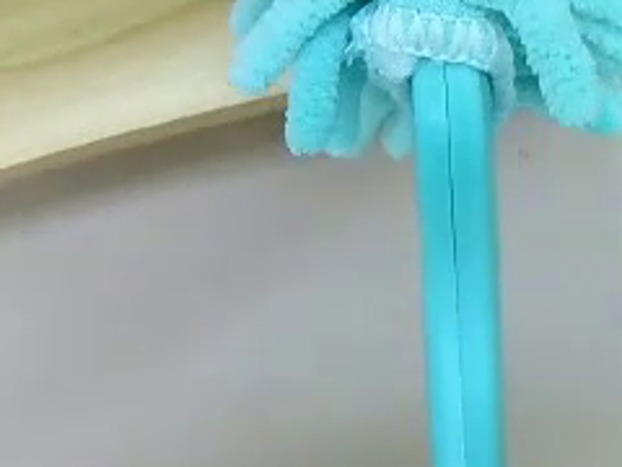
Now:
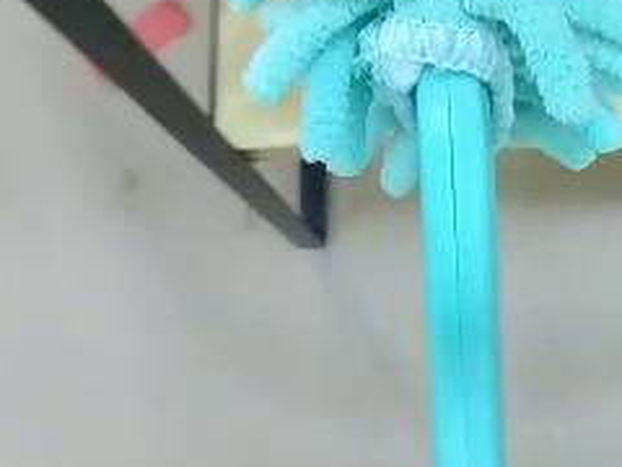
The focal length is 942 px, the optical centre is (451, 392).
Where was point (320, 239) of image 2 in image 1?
out of view
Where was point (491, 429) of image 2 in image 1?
moved
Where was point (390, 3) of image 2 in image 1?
moved
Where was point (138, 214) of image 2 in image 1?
out of view
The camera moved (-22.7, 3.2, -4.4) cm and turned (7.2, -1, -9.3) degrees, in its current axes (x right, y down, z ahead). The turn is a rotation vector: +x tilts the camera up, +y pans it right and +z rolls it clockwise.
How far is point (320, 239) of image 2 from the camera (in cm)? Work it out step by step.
In image 1: out of view, so can't triangulate
Depth ~ 38.5 cm
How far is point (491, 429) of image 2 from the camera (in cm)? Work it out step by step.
In image 1: it moved, so can't triangulate
Depth ~ 12.0 cm
